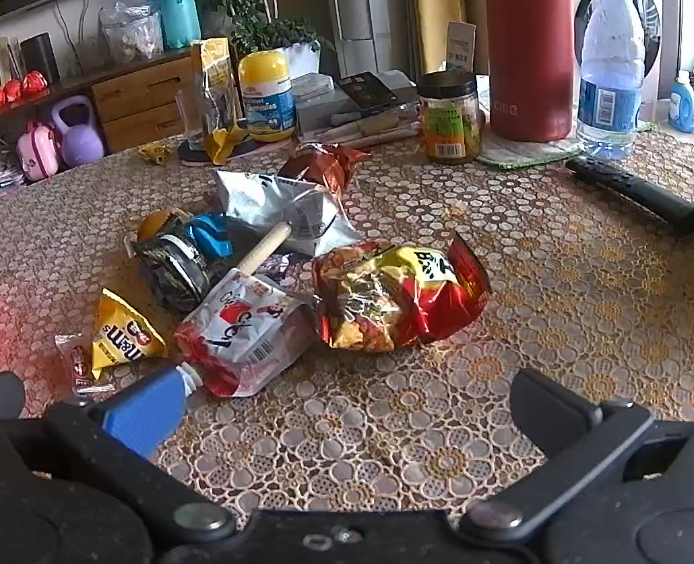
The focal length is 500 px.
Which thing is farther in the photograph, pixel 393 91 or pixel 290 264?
pixel 393 91

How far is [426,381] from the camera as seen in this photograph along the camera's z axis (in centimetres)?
26.7

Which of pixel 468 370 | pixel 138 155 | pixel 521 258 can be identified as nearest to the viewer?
pixel 468 370

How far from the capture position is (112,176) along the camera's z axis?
0.588 meters

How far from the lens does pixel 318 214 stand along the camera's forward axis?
354mm

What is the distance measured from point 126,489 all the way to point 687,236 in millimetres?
414

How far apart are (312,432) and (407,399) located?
5.2cm

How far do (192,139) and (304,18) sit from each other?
1.218 metres

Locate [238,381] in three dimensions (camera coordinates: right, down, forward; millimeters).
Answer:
(-57, 53, 261)

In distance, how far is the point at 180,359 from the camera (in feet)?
0.980

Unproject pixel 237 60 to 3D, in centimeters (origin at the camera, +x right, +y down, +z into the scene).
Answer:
(-36.3, -72.1, 151.6)

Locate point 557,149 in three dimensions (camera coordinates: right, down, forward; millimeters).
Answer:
(221, -137, 483)

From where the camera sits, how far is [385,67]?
1.603m

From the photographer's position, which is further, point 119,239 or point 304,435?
point 119,239

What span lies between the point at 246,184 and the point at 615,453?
0.357 m

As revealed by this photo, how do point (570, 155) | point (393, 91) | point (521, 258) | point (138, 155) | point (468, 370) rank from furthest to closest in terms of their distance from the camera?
point (138, 155), point (393, 91), point (570, 155), point (521, 258), point (468, 370)

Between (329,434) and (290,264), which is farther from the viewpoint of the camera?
(290,264)

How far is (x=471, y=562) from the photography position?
0.167ft

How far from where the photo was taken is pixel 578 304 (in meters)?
0.296

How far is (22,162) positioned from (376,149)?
1.501m

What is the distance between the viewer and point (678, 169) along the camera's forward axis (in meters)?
0.427

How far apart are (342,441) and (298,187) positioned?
0.215 m

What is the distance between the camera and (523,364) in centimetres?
26.6
